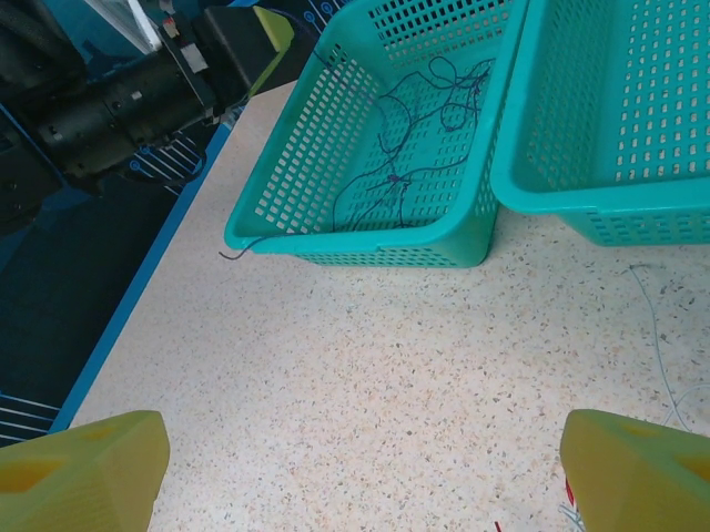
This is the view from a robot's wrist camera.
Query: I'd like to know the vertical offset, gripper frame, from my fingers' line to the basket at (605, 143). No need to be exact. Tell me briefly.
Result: About 11 millimeters up.
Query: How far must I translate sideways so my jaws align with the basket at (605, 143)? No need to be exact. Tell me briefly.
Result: Roughly 196 millimeters to the right for the basket at (605, 143).
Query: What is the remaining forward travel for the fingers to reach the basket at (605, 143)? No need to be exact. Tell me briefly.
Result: About 287 millimeters.
